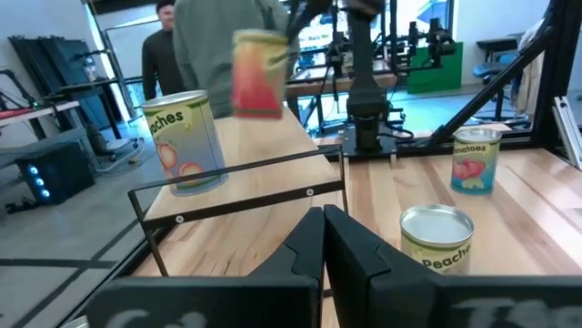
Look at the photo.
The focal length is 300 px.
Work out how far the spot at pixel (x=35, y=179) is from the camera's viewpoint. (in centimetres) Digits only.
260.6

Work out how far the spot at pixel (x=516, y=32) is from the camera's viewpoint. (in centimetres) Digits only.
349.4

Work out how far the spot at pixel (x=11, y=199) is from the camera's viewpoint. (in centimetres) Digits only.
281.4

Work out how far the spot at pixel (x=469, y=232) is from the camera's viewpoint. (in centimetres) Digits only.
27.3

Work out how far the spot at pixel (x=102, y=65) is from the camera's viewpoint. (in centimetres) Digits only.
387.0

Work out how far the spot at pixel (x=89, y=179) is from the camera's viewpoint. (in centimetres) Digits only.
298.8

